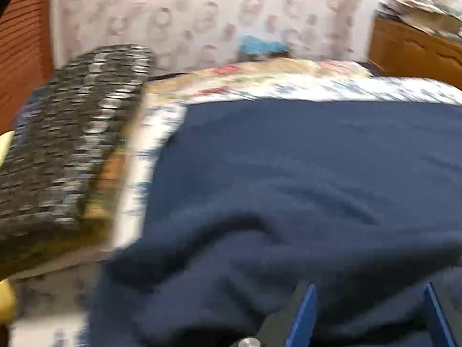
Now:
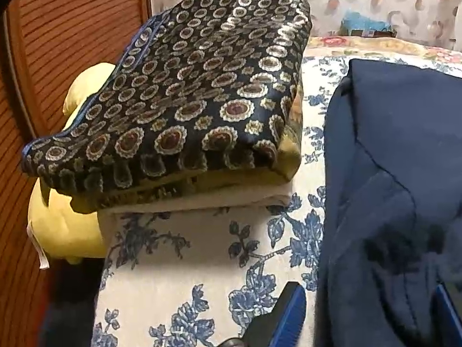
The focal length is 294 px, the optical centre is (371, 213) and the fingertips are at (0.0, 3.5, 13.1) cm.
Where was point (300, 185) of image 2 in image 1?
[118, 240]
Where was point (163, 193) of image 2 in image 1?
[35, 260]
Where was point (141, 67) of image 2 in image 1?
[20, 151]
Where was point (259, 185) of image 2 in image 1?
[88, 245]
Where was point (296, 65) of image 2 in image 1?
[114, 135]
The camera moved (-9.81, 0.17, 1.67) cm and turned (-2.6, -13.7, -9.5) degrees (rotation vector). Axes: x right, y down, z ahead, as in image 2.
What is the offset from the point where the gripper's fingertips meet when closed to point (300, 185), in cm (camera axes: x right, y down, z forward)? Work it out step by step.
In image 1: (118, 240)
Lens distortion: too large to triangulate
Depth by eye ≈ 18.2 cm
Right of the camera = (x - centre x) * depth / focal length = (300 - 371) * 18.2 / 294 = -4.4 cm
Down from the camera = (y - centre y) * depth / focal length = (185 - 213) * 18.2 / 294 = -1.7 cm
Offset = (right, down, depth) - fingertips = (-4.4, -1.7, 18.2) - (0.0, 3.5, 13.1) = (-4.4, -5.2, 5.1) cm
If I closed now, would that point be between the fingertips? no
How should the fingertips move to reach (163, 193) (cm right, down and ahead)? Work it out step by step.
In image 1: (35, 260)
Lens distortion: too large to triangulate
Depth by eye ≈ 13.7 cm
Right of the camera ≈ -11.9 cm
Down from the camera ≈ -1.1 cm
Offset = (right, down, depth) - fingertips = (-11.9, -1.1, 13.7) - (0.0, 3.5, 13.1) = (-11.9, -4.6, 0.6) cm
If I closed now, would that point be between the fingertips? no
